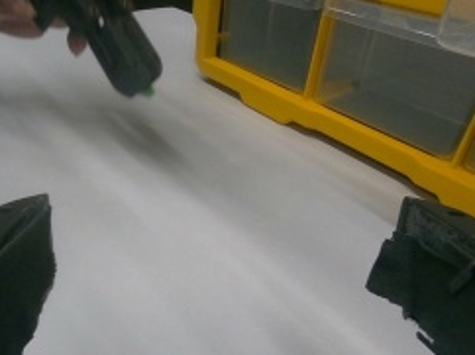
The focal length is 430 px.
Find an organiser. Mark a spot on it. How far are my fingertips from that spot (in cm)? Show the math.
Where the fingertips would meet: at (211, 220), depth ≈ 11.2 cm
Organiser: at (399, 83), depth ≈ 28.3 cm
Forward = object depth − fingertip depth = 28.3 − 11.2 = 17.1 cm
Right of the fingertips ≈ 13.9 cm
Down from the fingertips ≈ -8.1 cm
Total distance = √(forward² + right² + down²) = √(17.1² + 13.9² + (-8.1)²) = 23.5 cm
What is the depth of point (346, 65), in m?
0.310
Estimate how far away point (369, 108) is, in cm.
30.7
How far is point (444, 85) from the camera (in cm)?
26.0
